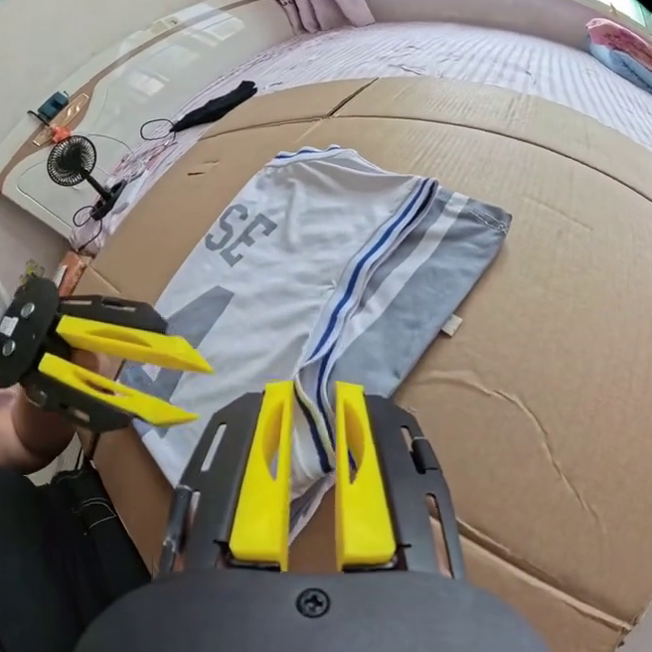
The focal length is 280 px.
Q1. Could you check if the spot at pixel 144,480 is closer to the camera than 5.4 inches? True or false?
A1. False.

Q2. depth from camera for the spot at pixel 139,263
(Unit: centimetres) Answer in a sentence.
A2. In camera coordinates, the spot at pixel 139,263 has a depth of 58.7 centimetres.

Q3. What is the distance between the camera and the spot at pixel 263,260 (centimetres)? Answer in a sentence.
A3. The z-distance from the camera to the spot at pixel 263,260 is 39.7 centimetres.

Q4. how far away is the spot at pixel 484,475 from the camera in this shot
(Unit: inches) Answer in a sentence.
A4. The camera sees the spot at pixel 484,475 at a depth of 8.0 inches.

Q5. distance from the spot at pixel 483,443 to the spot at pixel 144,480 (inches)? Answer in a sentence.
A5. The spot at pixel 483,443 and the spot at pixel 144,480 sit about 17.7 inches from each other.

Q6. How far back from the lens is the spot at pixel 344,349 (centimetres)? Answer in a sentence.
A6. The spot at pixel 344,349 appears at a camera distance of 27.9 centimetres.

